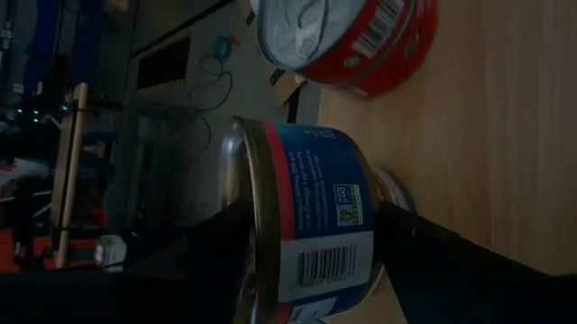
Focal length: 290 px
**The blue-and-red labelled tin at (315, 193) stays put while the red-labelled tins at (347, 40) is moved to it. Is that move closer to the camera or farther from the camera?**
closer

**is the red-labelled tins at (347, 40) on the left or right of the robot's hand in this shot?**
right

**Direction in the image for moving the red-labelled tins at (347, 40) to the blue-and-red labelled tin at (315, 193)? Answer up or down.**
down

